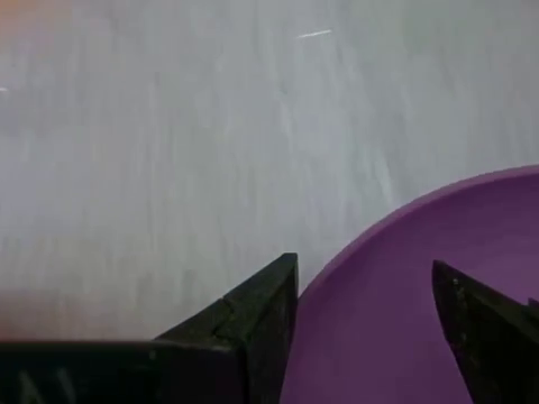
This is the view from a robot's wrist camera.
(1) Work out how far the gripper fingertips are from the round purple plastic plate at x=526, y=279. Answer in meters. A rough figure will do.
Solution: The round purple plastic plate at x=526, y=279 sits 0.05 metres from the gripper's fingertips.
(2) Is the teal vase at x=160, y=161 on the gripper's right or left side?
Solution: The camera can't see the teal vase from here.
